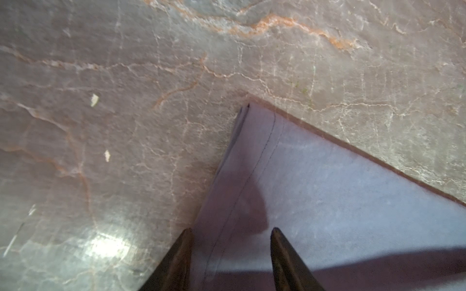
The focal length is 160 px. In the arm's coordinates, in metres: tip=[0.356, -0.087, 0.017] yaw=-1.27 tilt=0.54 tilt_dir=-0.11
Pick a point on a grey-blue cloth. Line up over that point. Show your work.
Grey-blue cloth: pixel (374, 232)
Going straight down, the gripper lands at: (226, 231)
Gap right in the picture ≈ 0.113 m
Gap up in the picture ≈ -0.011 m
Picture right, in the arm's axes = (cos(yaw), sin(yaw)) = (cos(-1.27), sin(-1.27)) = (0.296, -0.955)
Picture up, in the arm's axes = (-sin(yaw), cos(yaw)) = (0.955, 0.296)
Move = gap right × picture right + gap up × picture up = 0.113 × (0.296, -0.955) + (-0.011) × (0.955, 0.296) = (0.023, -0.111) m
Target = tip + move = (0.356, -0.087) + (0.023, -0.111) = (0.379, -0.198) m
Length of the move = √(0.023² + (-0.111)²) = 0.113 m
Lined up before the move (within 0.02 m)? 0.113 ≥ 0.02, so no
